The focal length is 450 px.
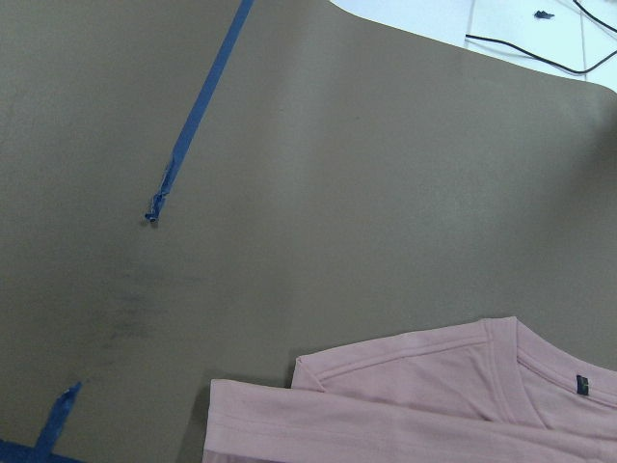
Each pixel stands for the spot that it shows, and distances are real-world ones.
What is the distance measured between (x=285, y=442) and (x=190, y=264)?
0.406 ft

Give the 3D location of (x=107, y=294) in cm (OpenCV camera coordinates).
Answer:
(-12.5, 3.7, 27.7)

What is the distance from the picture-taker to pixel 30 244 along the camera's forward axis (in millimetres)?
283

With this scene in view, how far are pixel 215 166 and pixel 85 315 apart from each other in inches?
5.20

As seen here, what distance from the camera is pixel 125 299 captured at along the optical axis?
27.8 centimetres

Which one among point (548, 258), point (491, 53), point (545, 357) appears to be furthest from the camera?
point (491, 53)

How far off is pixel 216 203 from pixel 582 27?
1.995 feet

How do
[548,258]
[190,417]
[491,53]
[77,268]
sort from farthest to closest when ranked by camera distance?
[491,53] → [548,258] → [77,268] → [190,417]

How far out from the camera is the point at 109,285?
280mm

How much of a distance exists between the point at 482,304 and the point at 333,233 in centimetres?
11.5

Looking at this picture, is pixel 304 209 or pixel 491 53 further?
pixel 491 53

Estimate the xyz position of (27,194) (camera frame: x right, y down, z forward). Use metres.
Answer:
(-0.187, -0.026, 0.297)

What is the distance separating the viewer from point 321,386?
0.27 metres

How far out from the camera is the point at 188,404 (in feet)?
0.85

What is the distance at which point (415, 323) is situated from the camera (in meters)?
0.30

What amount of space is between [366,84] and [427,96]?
5.4 cm

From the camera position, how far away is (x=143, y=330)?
272 millimetres

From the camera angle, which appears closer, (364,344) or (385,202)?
(364,344)

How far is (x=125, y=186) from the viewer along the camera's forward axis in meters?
0.31

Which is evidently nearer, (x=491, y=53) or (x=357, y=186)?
(x=357, y=186)

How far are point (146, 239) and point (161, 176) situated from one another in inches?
1.95

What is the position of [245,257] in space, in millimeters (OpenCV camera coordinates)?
(-43, 15, 301)

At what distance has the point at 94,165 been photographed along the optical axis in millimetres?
313
